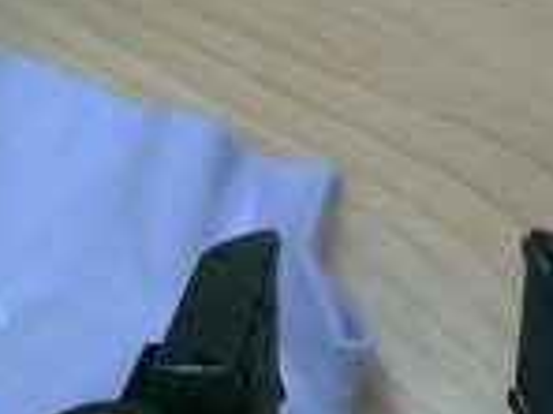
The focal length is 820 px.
Seen from the camera, pixel x=513, y=13 lies further off than pixel x=510, y=277 by about 1.7 inches.
Pixel x=259, y=221 appears at a camera distance of 7.0 inches.
From the lens, pixel x=506, y=412 is about 5.7 inches away.
Of pixel x=102, y=303 and pixel x=42, y=180, nearest the camera position is pixel x=102, y=303.
In this image, the depth of pixel x=270, y=143 is roughly 7.8 inches.
